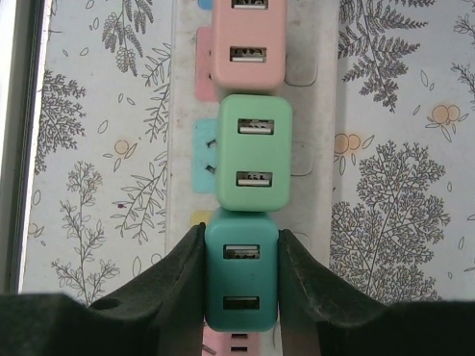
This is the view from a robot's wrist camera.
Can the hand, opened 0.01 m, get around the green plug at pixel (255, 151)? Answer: No.
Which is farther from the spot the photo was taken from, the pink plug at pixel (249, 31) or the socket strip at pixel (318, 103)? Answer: The socket strip.
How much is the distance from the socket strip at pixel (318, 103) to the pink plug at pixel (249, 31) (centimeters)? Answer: 6.0 cm.
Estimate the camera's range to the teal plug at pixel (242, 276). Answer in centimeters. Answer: 12.9 cm.
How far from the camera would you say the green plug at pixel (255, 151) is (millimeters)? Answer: 129 mm.
